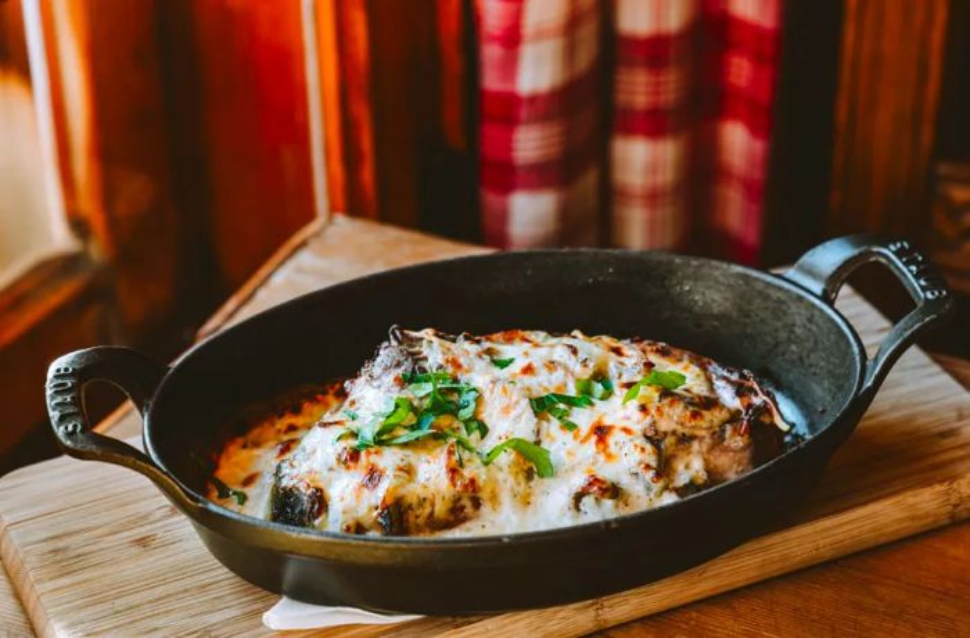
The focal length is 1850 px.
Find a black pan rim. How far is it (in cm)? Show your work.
Location: (503, 537)
Opposite edges: (165, 470), (863, 359)
Size in pixels = sqrt((863 - 165)^2 + (470 - 359)^2) = 707 px
Real size: about 20.9 cm
Distance from the camera = focal length * real size / size in pixels = 1850 * 20.9 / 707 = 54.7 cm
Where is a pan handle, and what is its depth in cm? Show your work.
Location: (902, 265)
Opposite edges: (816, 246), (929, 328)
Size in pixels = sqrt((929 - 816)^2 + (328 - 246)^2) = 140 px
Real size: about 4.9 cm
Distance from the camera = focal length * real size / size in pixels = 1850 * 4.9 / 140 = 64.8 cm
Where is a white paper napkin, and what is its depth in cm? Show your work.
Location: (323, 616)
Opposite edges: (263, 615), (419, 617)
Size in pixels = sqrt((419 - 263)^2 + (617 - 615)^2) = 156 px
Real size: about 5.0 cm
Distance from the camera = focal length * real size / size in pixels = 1850 * 5.0 / 156 = 59.3 cm
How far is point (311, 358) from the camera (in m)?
0.697
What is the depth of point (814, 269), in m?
0.675
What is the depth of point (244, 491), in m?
0.627
